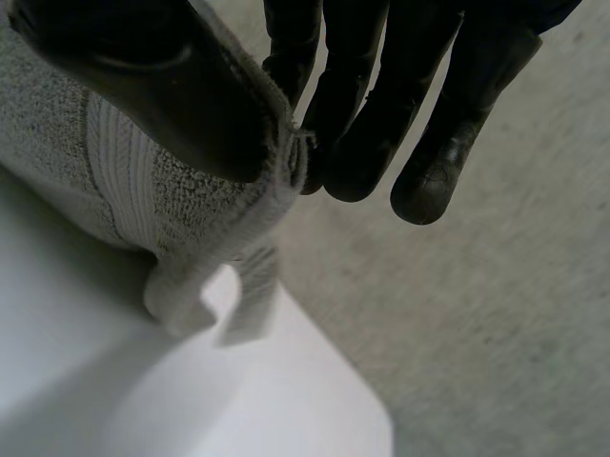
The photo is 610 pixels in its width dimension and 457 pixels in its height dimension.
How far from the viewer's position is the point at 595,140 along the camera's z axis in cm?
54.5

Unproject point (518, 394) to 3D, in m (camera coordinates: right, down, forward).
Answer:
(0.359, 0.280, 0.614)

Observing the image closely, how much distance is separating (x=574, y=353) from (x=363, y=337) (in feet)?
1.082

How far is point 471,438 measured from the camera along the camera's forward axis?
25.21 inches

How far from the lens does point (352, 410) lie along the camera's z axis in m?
0.606

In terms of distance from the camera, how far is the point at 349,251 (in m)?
0.645

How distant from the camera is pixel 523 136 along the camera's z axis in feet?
1.855

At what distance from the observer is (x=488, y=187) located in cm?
58.5

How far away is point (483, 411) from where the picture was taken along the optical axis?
62.9cm

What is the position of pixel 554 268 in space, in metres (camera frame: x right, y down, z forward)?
(0.392, 0.066, 0.578)

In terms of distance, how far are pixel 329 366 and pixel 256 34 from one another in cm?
57.8

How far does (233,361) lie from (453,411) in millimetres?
403

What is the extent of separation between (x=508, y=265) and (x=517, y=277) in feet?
0.078

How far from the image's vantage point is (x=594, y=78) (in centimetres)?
53.7

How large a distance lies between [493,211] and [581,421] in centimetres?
36.9

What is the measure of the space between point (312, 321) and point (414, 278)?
7.64 inches

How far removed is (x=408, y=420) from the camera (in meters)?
0.660

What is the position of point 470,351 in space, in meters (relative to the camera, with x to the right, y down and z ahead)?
(0.281, 0.211, 0.621)
